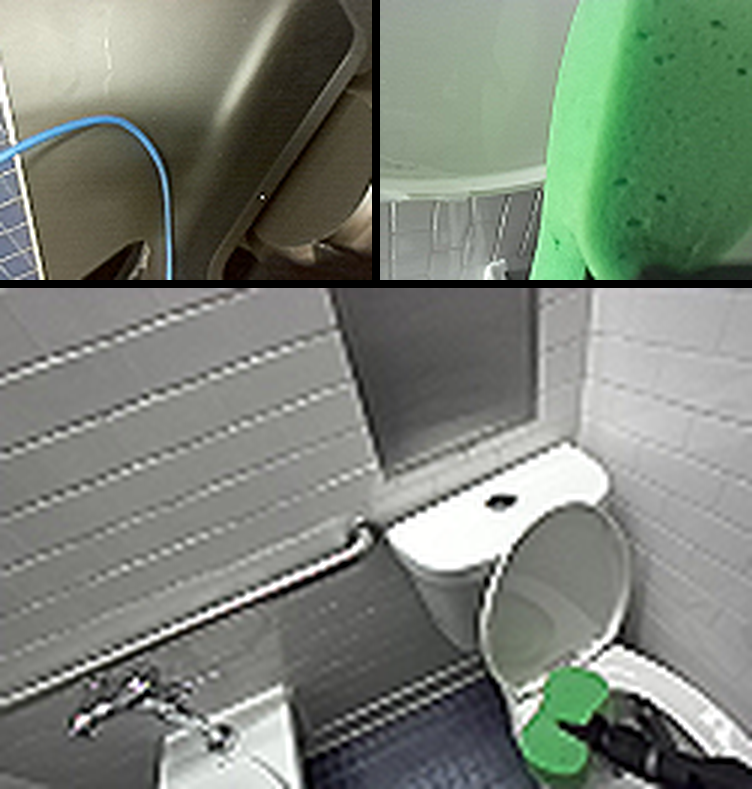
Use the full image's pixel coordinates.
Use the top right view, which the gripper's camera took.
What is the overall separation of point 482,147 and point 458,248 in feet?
1.671

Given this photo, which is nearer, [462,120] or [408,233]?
[462,120]

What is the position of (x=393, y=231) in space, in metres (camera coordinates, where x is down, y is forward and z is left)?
(0.188, 0.537, 0.357)

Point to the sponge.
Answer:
[684, 135]

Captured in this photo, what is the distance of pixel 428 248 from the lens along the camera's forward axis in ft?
1.957

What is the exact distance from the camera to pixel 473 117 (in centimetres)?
22.4

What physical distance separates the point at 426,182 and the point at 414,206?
1.276 feet

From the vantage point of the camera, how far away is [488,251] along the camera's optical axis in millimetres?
674

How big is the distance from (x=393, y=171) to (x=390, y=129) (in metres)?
0.033

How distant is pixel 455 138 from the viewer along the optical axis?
22.3cm

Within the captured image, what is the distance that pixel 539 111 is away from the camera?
0.238m

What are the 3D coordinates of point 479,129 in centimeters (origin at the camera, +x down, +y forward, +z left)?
(-0.9, 22.8, 7.5)

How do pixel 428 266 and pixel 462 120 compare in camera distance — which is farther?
pixel 428 266

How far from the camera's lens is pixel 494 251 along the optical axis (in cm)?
68.2

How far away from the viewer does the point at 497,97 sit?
8.91 inches

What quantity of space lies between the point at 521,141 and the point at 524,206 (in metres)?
0.450

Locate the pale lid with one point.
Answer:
(438, 90)

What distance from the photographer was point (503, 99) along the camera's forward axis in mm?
228
